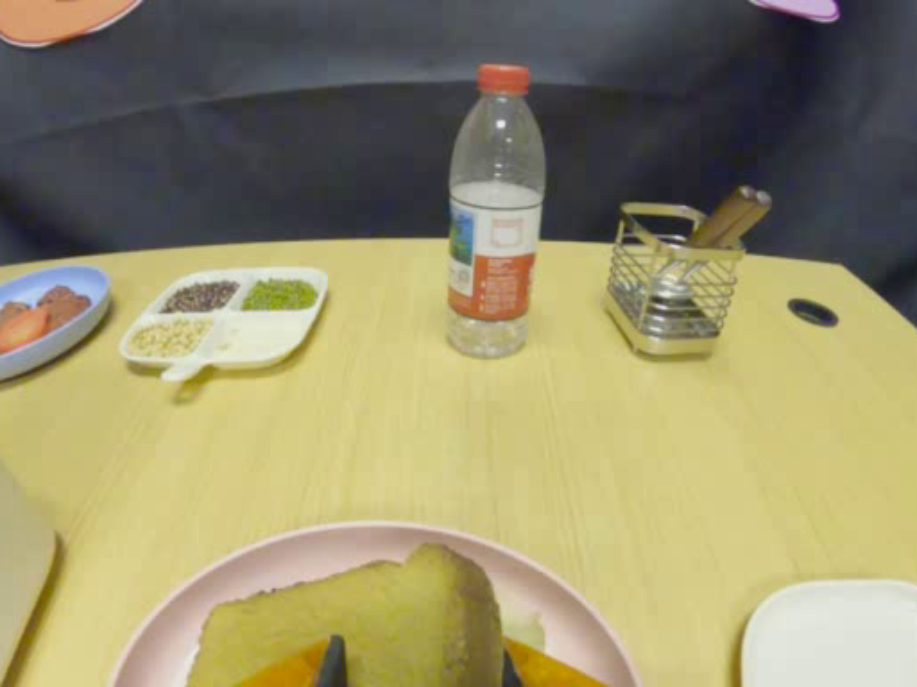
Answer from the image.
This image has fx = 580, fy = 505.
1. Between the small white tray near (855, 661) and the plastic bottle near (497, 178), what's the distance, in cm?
About 38.1 centimeters.
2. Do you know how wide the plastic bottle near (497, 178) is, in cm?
Looks like 5.9 centimeters.
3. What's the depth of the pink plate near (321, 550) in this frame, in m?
Looks like 0.256 meters.
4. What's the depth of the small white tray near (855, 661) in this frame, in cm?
I'd say 19.3 centimeters.
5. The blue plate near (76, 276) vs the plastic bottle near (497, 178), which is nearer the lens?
The plastic bottle, it seems.
